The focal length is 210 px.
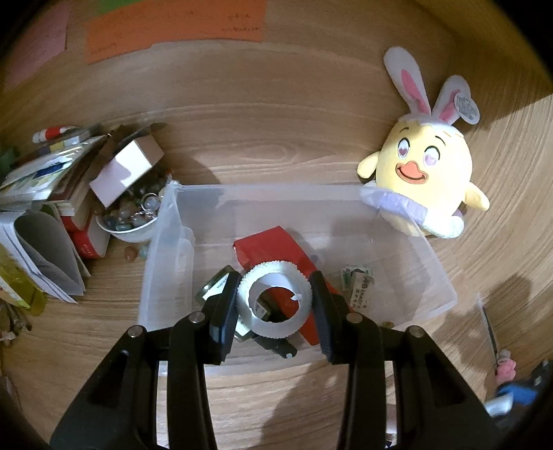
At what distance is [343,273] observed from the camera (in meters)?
0.220

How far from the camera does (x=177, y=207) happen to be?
199mm

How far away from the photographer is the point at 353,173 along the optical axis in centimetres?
34.5

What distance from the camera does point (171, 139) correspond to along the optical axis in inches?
8.84

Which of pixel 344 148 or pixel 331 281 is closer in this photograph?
pixel 331 281

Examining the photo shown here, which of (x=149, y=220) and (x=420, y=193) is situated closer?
(x=149, y=220)

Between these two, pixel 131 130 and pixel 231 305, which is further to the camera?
pixel 131 130

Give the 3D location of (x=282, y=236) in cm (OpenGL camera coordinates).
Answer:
(0.7, -1.3, -22.0)

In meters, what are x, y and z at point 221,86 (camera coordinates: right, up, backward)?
(-0.061, 0.154, -0.198)

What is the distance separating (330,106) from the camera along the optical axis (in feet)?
0.815

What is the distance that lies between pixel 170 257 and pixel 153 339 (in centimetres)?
11.2

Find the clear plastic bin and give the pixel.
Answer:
(166, 277)

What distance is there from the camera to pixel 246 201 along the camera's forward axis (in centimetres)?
21.2

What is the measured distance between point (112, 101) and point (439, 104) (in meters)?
0.441

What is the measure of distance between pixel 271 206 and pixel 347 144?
6.87 inches

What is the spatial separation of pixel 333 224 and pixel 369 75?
0.216 meters

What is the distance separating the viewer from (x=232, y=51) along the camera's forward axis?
0.170 metres

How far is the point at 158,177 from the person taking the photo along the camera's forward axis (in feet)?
0.713
